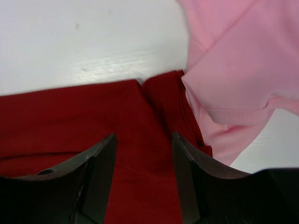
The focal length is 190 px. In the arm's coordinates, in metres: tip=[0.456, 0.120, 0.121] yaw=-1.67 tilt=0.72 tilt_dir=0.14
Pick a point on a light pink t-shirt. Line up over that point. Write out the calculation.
Light pink t-shirt: pixel (237, 70)
Going straight down, the gripper lands at: (159, 118)
Offset right in the image: about 0.082 m
Offset up in the image: about 0.053 m
Image right, in the arm's axes = (cos(yaw), sin(yaw)) = (cos(-1.67), sin(-1.67)) = (-0.099, -0.995)
Image up, in the arm's axes = (-sin(yaw), cos(yaw)) = (0.995, -0.099)
Move = offset right * image right + offset up * image up = 0.082 * (-0.099, -0.995) + 0.053 * (0.995, -0.099) = (0.045, -0.087) m
Goal = tip + move = (0.456, 0.120) + (0.045, -0.087) = (0.501, 0.033) m
Length of the move = sqrt(0.045^2 + (-0.087)^2) = 0.098 m
Lined up before moving (within 0.02 m)? 0.098 >= 0.02, so no
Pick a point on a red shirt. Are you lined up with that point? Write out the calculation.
Red shirt: pixel (102, 109)
Going straight down, the gripper lands at: (159, 118)
Offset right in the image: about -0.070 m
Offset up in the image: about 0.009 m
Image right, in the arm's axes = (cos(yaw), sin(yaw)) = (cos(-1.67), sin(-1.67)) = (-0.099, -0.995)
Image up, in the arm's axes = (-sin(yaw), cos(yaw)) = (0.995, -0.099)
Move = offset right * image right + offset up * image up = -0.070 * (-0.099, -0.995) + 0.009 * (0.995, -0.099) = (0.016, 0.069) m
Goal = tip + move = (0.456, 0.120) + (0.016, 0.069) = (0.472, 0.189) m
Length of the move = sqrt(0.016^2 + 0.069^2) = 0.071 m
Lined up (within 0.02 m)? 0.071 >= 0.02, so no
